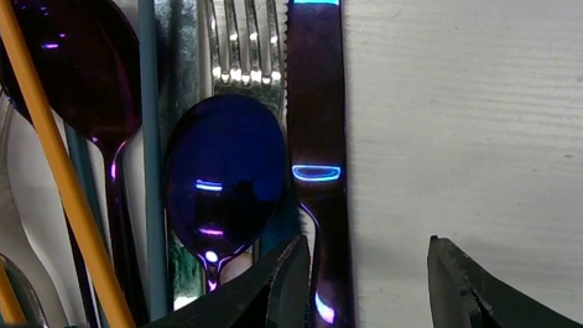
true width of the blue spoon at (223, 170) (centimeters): 5.0
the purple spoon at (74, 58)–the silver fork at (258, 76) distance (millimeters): 54
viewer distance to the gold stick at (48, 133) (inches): 5.8
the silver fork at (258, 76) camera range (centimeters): 16.2
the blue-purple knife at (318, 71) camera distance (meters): 0.160
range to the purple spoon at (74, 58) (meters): 0.145
